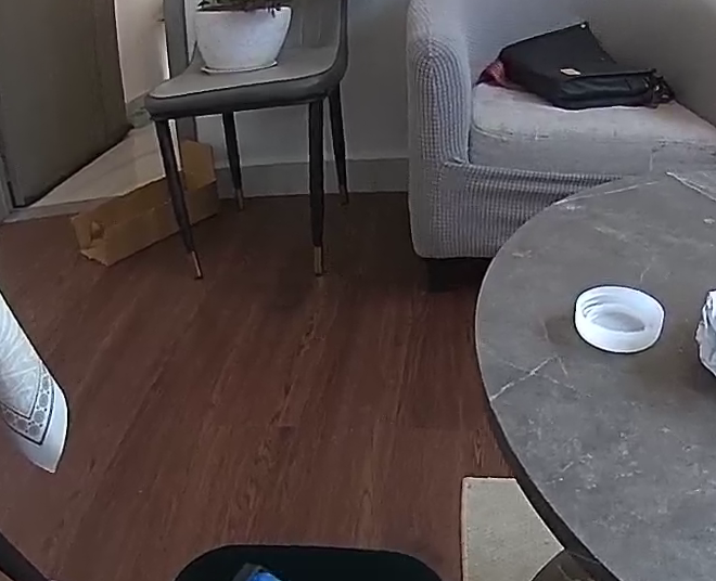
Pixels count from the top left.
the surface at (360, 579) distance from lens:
49 cm
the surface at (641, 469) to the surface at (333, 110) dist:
157 cm
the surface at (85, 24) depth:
243 cm
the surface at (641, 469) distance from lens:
21 cm
